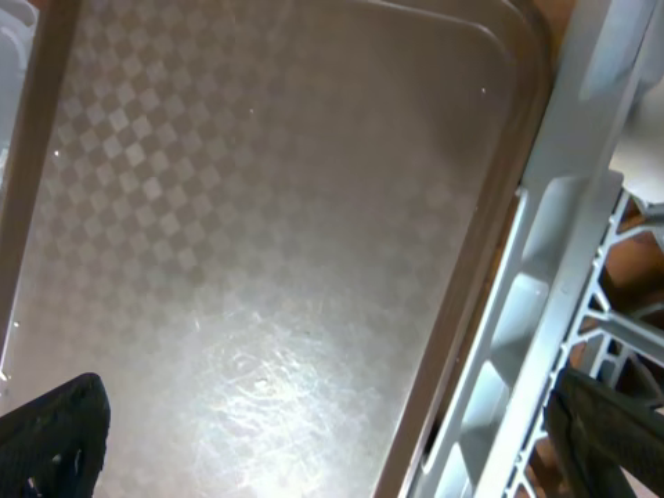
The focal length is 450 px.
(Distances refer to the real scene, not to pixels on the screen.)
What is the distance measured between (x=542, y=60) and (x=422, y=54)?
0.062 m

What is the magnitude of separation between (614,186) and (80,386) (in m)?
0.160

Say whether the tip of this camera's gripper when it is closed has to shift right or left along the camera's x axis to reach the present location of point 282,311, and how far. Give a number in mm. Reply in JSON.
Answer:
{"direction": "left", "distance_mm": 27}

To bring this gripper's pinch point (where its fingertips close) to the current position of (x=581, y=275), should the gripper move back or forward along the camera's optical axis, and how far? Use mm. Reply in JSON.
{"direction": "forward", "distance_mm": 52}

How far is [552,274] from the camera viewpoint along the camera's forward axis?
156 millimetres

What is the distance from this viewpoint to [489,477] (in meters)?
0.158

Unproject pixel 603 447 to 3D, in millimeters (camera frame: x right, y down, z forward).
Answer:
(44, 32, 73)

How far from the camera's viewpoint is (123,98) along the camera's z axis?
0.281 m

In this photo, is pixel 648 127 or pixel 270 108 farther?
pixel 270 108

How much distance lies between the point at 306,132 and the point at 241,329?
0.413 feet

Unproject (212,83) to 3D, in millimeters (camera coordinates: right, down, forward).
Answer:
(-73, -101, 270)

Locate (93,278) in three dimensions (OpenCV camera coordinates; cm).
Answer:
(-15.9, 2.0, 29.3)

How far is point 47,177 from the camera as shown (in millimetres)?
295

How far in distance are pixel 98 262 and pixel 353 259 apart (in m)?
0.169

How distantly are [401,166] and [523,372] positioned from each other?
0.135 meters

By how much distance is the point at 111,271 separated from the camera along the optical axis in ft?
0.953

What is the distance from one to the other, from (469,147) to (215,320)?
182 millimetres

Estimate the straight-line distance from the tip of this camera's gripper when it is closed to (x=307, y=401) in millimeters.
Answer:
186

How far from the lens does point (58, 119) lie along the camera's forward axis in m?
0.291

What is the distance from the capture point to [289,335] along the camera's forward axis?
0.271 meters

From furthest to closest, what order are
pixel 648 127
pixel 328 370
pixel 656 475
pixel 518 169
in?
1. pixel 328 370
2. pixel 518 169
3. pixel 648 127
4. pixel 656 475

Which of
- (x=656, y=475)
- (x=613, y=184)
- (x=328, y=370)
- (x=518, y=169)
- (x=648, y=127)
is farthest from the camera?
(x=328, y=370)

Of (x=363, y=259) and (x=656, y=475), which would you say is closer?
(x=656, y=475)

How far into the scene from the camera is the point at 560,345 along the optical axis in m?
0.152

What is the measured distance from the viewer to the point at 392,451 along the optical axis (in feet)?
0.863

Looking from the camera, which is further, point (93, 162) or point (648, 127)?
point (93, 162)

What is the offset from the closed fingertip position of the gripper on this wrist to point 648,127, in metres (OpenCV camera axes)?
(0.121, -0.080, 0.075)
